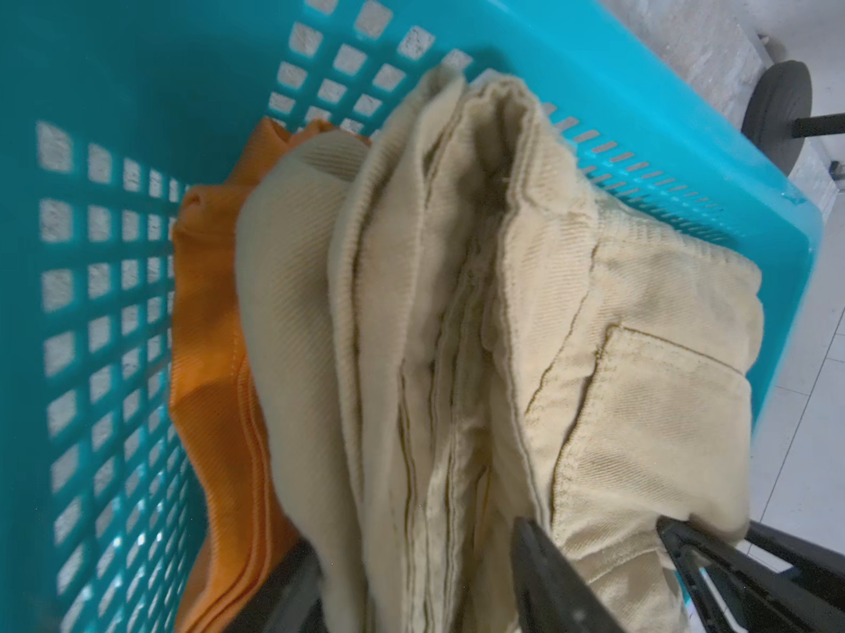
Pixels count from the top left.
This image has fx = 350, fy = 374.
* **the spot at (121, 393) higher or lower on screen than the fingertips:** Higher
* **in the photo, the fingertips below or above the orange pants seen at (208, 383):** Below
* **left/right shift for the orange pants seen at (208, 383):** Left by 3.2 in
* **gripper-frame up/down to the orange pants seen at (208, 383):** Up by 0.5 in
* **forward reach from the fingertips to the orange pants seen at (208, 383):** 1.6 in
